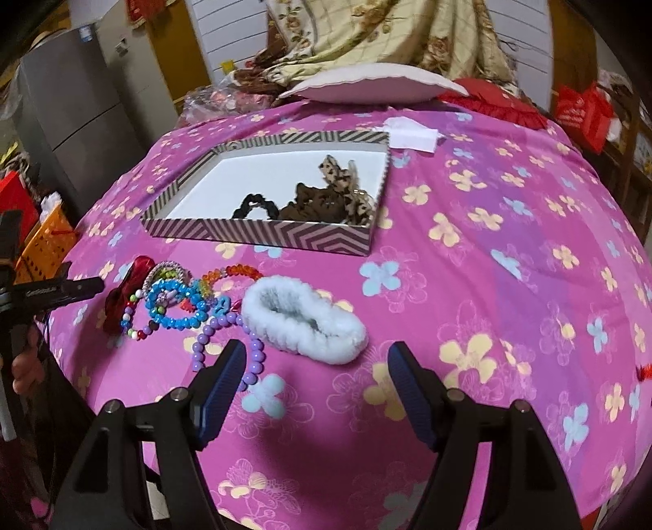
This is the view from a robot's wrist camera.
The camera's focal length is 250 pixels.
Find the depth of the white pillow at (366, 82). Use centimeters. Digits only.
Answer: 41.4
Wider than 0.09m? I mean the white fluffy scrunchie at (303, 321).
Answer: Nope.
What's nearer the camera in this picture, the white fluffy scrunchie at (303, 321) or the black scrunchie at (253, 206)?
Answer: white fluffy scrunchie
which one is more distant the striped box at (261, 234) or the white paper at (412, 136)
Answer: white paper
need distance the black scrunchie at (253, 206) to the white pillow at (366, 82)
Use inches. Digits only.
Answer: 15.9
